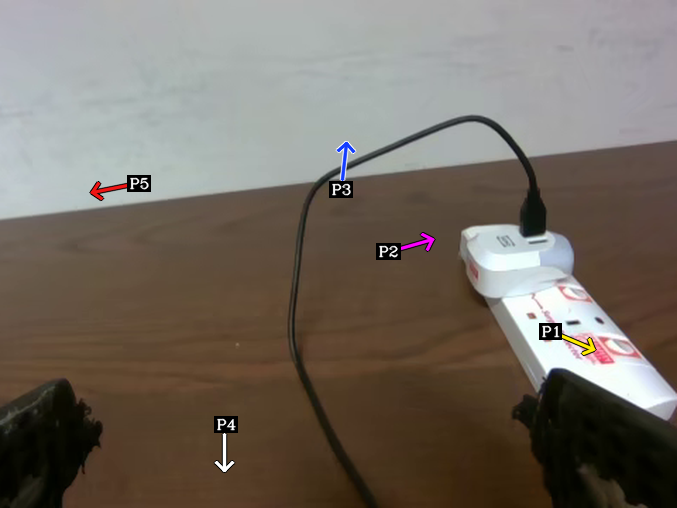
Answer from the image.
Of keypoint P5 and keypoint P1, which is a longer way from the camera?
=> keypoint P5
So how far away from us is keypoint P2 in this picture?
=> 45.7 cm
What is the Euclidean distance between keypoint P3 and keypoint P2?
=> 19.8 cm
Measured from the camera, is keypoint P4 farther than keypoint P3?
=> nope
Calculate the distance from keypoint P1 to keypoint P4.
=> 23.7 cm
